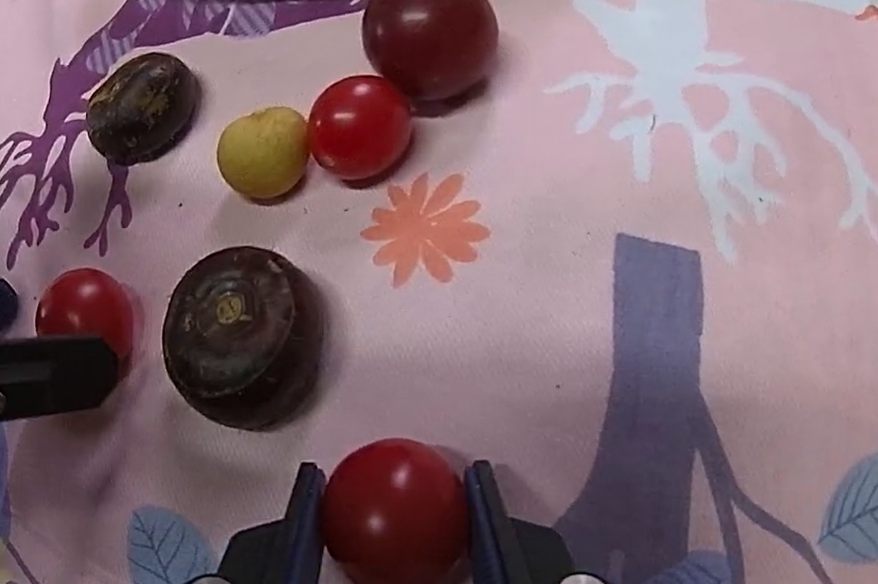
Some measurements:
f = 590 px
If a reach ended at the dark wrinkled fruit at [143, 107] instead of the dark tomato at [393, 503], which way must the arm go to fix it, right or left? right
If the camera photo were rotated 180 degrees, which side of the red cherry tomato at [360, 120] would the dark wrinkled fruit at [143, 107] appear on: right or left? right
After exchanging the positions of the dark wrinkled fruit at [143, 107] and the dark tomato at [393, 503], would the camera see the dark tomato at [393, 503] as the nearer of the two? no
